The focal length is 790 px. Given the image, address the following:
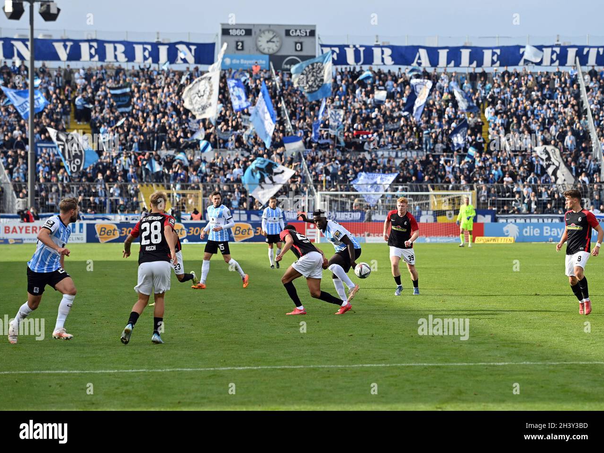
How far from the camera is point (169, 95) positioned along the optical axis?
162 feet

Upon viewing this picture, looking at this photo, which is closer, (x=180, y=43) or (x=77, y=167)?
(x=77, y=167)

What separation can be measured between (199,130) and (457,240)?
54.7 ft

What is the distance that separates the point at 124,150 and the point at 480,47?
86.4ft

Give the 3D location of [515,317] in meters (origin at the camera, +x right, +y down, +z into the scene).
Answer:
(3.70, 1.58, 13.63)

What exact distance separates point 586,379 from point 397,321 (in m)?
4.87

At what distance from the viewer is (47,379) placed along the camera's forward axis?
28.7 ft

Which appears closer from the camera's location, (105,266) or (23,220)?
(105,266)

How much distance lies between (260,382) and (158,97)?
1683 inches

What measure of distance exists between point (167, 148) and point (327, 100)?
11.0m

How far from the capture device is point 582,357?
32.7 feet

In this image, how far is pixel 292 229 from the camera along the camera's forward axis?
46.1 ft

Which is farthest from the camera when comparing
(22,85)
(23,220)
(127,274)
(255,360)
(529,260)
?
(22,85)

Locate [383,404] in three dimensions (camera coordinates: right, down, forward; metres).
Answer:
(0.78, 1.70, 7.52)

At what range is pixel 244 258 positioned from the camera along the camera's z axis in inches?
1183

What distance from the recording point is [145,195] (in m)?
41.7

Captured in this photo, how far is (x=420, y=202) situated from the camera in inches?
1652

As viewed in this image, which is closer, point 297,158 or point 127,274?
point 127,274

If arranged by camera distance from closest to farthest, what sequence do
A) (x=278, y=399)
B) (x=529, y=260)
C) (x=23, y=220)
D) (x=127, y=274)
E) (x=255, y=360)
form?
(x=278, y=399) < (x=255, y=360) < (x=127, y=274) < (x=529, y=260) < (x=23, y=220)

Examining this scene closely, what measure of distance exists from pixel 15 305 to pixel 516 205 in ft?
105

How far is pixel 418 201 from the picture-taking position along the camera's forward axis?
4205 cm

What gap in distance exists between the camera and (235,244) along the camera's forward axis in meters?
39.8

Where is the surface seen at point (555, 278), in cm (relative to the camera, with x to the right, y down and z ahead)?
(679, 140, 2105)
